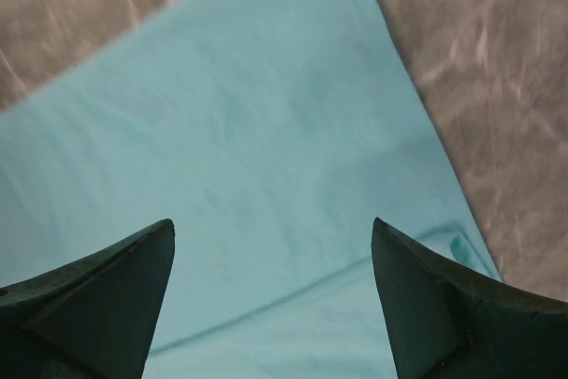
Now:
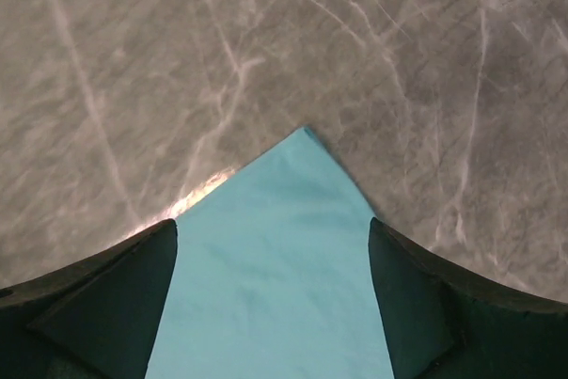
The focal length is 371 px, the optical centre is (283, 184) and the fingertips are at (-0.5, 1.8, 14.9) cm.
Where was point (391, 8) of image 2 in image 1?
out of view
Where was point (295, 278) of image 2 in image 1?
[282, 86]
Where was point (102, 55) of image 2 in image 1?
out of view
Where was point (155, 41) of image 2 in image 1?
out of view
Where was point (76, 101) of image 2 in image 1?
out of view
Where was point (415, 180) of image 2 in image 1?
out of view
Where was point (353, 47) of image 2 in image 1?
out of view
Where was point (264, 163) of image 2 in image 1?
out of view
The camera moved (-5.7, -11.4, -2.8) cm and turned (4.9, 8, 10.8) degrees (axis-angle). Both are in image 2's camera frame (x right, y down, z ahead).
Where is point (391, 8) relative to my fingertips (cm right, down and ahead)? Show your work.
Same point in image 1: out of view, so can't triangulate
Depth by eye ≈ 25.4 cm
Right of the camera = (x − centre x) × depth ÷ focal length = (391 − 283) × 25.4 ÷ 371 = 7.4 cm
Down from the camera = (y − centre y) × depth ÷ focal length = (8 − 184) × 25.4 ÷ 371 = -12.0 cm
Offset = (right, down, depth) − fingertips = (7.4, -12.0, 25.4) − (-0.5, 1.8, 14.9) = (7.9, -13.8, 10.5) cm
Between the fingers? no
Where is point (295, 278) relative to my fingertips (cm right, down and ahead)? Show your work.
Same point in image 1: (282, 86)
Lens distortion: small
Corrected for the turn = (282, 86) rotated by (-4.9, -8, -10.8) degrees = (215, 125)
Parallax in y = 125 − 278 = -153 px
Pixels from centre = 125 − 184 = -59 px
Depth = (focal length × move down − pixels from centre × move ahead) ÷ parallax = (371 × (-11.4) − (-59) × (-2.8)) ÷ (-153) = (-4229.4 − 165.2) ÷ (-153) = -4394.6 ÷ (-153) = 28.7 cm
Right of the camera = (x − centre x) × depth ÷ focal length = (295 − 283) × 28.7 ÷ 371 = 0.9 cm
Down from the camera = (y − centre y) × depth ÷ focal length = (278 − 184) × 28.7 ÷ 371 = 7.3 cm
Offset = (right, down, depth) − fingertips = (0.9, 7.3, 28.7) − (-0.5, 1.8, 14.9) = (1.4, 5.5, 13.8) cm
Between the fingers? no
